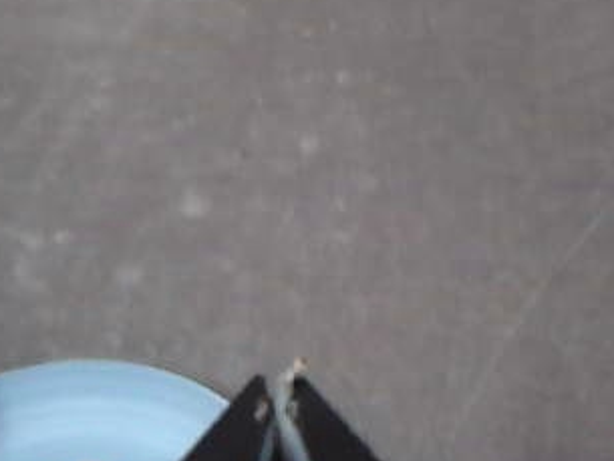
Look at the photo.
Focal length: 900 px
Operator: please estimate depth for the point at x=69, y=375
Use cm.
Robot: Close to 39.0 cm.
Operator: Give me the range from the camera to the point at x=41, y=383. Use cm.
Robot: Estimated at 38.9 cm.
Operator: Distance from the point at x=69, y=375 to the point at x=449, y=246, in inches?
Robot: 8.1 in
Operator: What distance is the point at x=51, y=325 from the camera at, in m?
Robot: Close to 0.445 m.
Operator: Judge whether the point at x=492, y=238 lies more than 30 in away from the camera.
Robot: no
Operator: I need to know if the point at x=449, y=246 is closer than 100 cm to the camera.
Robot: yes
